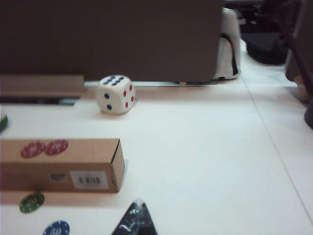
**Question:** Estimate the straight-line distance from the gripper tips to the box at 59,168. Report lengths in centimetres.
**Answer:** 31.5cm

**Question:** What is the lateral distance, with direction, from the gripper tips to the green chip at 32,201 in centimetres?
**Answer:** 21.0cm to the left

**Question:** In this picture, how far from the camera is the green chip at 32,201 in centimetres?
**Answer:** 37.8cm

